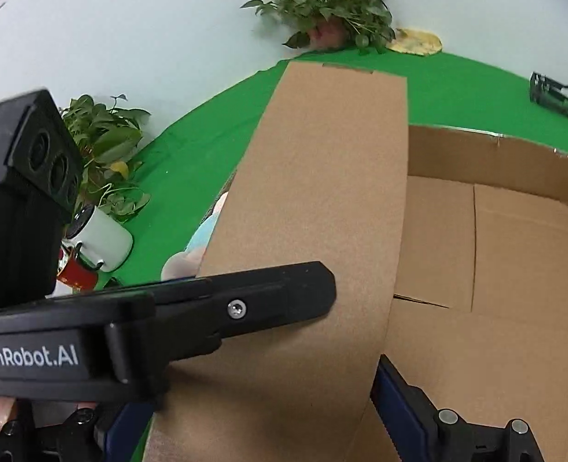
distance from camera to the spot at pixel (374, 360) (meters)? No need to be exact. 0.10 m.
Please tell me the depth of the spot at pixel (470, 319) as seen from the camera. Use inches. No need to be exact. 9 in.
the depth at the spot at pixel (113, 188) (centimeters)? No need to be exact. 62 cm.
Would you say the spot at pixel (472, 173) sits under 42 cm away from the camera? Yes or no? Yes.
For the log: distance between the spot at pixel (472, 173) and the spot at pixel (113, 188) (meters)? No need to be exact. 0.75 m.
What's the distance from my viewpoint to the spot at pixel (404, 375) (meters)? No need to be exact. 0.22 m.
